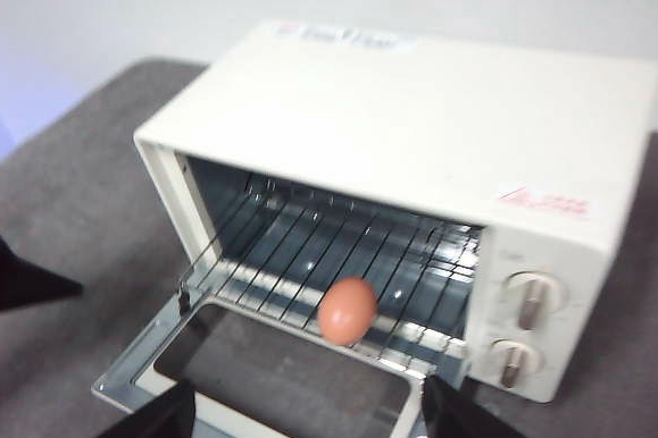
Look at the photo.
Verify: width of the egg > 2 centimeters? True or false?
Answer: True.
Checking: how far is the egg @ 348,306 from the rack @ 288,241 (cm)? Digits only.
Answer: 18.9
Hey, which is nearer the camera, the rack or the oven?
Answer: oven
